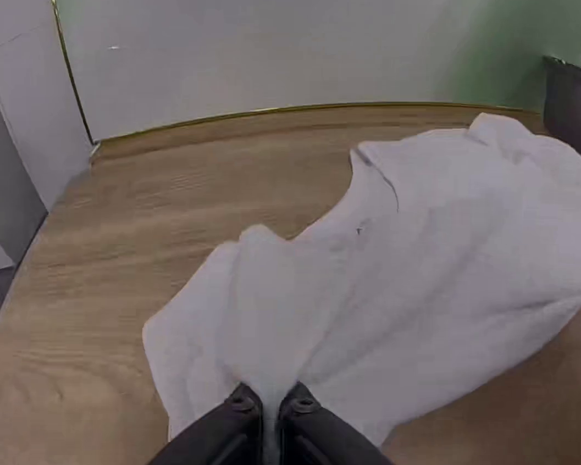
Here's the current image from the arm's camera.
Q1. Which one is more distant from the lens: the spot at (291, 171) or the spot at (274, 231)?
A1. The spot at (291, 171).

Q2. By how much does the camera's distance to the spot at (410, 25) exceed its distance to the spot at (294, 437), in centimeters?
A2. 36.4 centimeters.

Q3. Which sits further from the lens, the spot at (33, 347) or the spot at (237, 147)?
A3. The spot at (237, 147).

Q4. The spot at (138, 51) is how far from the camera, in centimeters?
A4. 38.4 centimeters.

